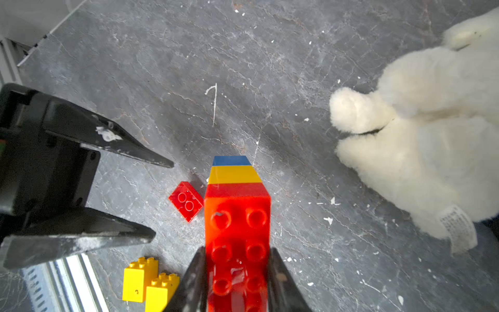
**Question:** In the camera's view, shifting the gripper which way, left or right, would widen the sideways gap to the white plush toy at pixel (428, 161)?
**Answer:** Left.

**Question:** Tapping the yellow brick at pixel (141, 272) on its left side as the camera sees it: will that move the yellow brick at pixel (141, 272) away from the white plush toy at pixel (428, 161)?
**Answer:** No.

